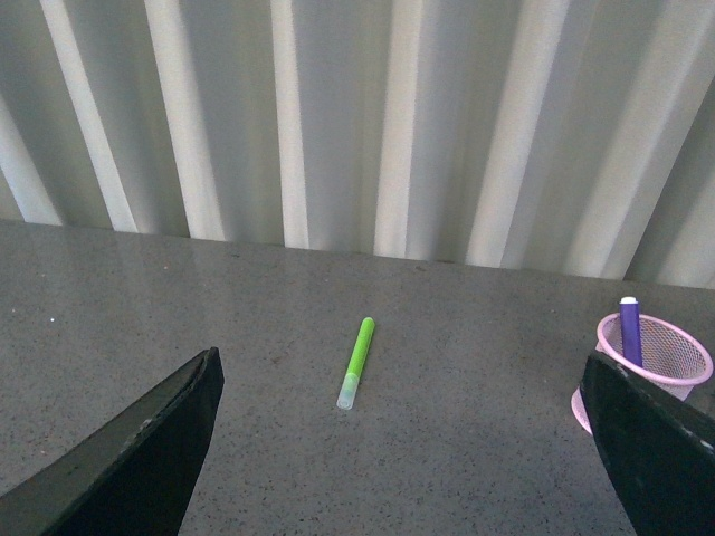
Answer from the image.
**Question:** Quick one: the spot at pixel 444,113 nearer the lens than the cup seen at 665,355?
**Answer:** nope

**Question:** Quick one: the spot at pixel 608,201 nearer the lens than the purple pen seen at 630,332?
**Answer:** nope

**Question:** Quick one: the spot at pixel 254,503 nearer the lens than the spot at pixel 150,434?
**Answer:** nope

